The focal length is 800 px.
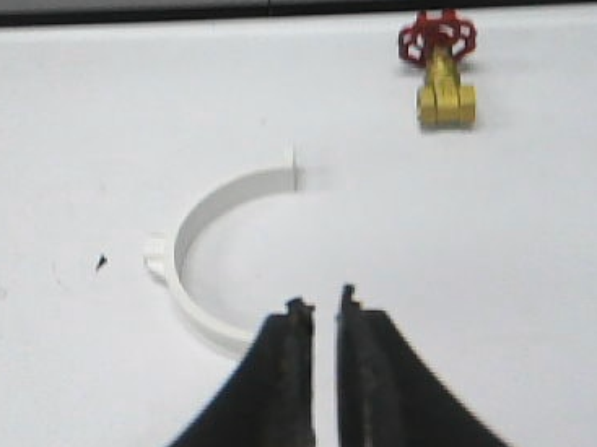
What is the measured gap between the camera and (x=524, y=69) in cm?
52.2

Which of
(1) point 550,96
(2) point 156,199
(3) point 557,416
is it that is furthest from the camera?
(1) point 550,96

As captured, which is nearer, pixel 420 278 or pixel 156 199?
pixel 420 278

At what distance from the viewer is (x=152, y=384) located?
383 mm

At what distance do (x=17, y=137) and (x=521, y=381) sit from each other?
13.24 inches

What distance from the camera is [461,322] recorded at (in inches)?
15.49

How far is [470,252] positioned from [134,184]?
0.652 feet

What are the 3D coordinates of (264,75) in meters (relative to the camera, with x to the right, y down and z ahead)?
(-0.023, -0.100, 0.534)

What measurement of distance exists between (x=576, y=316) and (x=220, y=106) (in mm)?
255

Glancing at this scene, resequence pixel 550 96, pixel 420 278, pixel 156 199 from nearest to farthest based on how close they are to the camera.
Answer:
1. pixel 420 278
2. pixel 156 199
3. pixel 550 96

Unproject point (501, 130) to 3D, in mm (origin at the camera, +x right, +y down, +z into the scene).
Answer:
(125, -57, 483)

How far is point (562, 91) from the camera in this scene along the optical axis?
19.80 inches

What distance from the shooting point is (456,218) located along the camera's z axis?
1.441 ft

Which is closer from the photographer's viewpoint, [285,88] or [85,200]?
[85,200]

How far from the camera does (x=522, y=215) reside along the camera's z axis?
43.7cm

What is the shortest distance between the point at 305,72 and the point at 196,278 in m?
0.181

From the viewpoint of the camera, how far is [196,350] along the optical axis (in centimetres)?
39.4

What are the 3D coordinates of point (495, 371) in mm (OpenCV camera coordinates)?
(92, 69, 375)

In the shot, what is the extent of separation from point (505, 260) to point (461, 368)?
70 millimetres

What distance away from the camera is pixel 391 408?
0.091m

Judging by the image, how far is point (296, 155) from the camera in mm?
481

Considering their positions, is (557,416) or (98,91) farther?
(98,91)

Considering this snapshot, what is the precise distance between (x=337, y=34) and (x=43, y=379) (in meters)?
0.308
